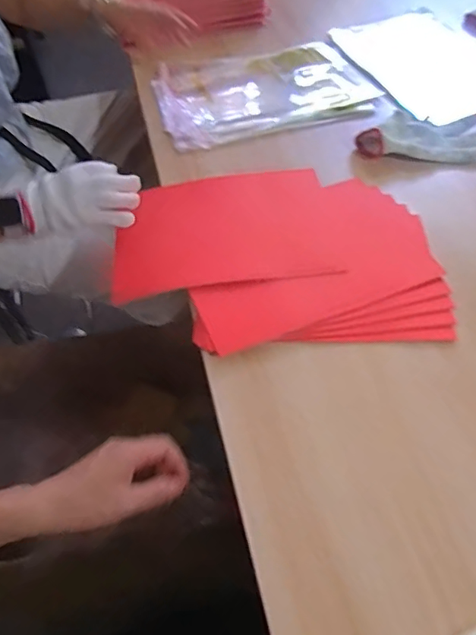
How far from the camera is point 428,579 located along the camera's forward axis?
435 mm

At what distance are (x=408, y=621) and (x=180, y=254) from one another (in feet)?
1.48

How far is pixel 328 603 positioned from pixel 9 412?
79.4 centimetres

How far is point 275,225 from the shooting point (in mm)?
663

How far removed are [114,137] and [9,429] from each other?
643 mm

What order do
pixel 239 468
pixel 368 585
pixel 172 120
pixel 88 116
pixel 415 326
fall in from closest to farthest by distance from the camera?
pixel 368 585 → pixel 239 468 → pixel 415 326 → pixel 172 120 → pixel 88 116

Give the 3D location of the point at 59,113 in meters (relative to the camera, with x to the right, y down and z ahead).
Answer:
(-0.366, -0.418, 1.040)

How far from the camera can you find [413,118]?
0.80 m

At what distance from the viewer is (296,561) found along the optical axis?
17.68 inches

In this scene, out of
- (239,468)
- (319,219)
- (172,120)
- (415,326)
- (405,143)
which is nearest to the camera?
(239,468)

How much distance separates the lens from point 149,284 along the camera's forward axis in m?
0.63

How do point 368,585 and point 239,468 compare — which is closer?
point 368,585

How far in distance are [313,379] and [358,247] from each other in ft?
0.64

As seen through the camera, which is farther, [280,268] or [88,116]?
[88,116]

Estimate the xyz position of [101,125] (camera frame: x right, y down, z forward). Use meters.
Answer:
(-0.286, -0.401, 1.060)

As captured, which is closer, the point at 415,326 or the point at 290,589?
the point at 290,589

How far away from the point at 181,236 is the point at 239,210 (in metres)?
0.09

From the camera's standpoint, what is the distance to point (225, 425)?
1.690ft

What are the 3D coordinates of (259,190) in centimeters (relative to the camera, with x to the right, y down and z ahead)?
(2.9, -17.6, 70.3)

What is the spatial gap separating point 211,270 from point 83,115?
620 millimetres

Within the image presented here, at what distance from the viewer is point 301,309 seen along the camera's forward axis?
0.60 metres

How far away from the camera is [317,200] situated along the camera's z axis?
0.70 metres

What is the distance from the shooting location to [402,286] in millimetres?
608
